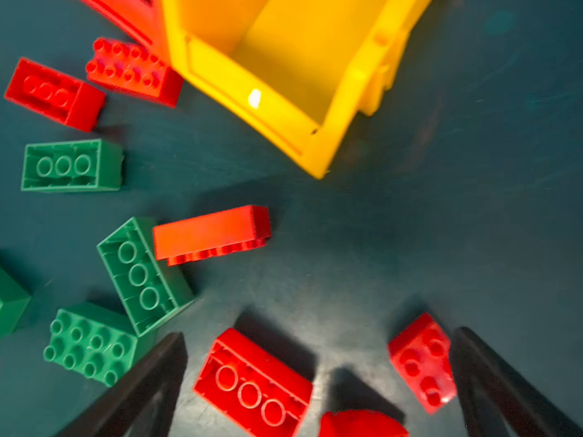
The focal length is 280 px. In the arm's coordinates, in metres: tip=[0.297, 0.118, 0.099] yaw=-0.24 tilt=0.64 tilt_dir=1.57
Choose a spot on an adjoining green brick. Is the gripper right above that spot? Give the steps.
Adjoining green brick: at (151, 285)
Where the gripper would land: (325, 296)
Offset right in the picture: about -0.110 m
Offset up in the picture: about 0.007 m
Picture right, in the arm's axes = (cos(yaw), sin(yaw)) = (cos(-0.24), sin(-0.24)) = (0.971, -0.238)
Picture up, in the arm's axes = (-sin(yaw), cos(yaw)) = (0.238, 0.971)
Move = offset right * picture right + offset up * picture up = -0.110 * (0.971, -0.238) + 0.007 * (0.238, 0.971) = (-0.105, 0.033) m
New position = tip + move = (0.297, 0.118) + (-0.105, 0.033) = (0.192, 0.151) m
Length of the move = sqrt((-0.105)^2 + 0.033^2) = 0.110 m
Lined up (within 0.02 m)? 0.110 >= 0.02, so no
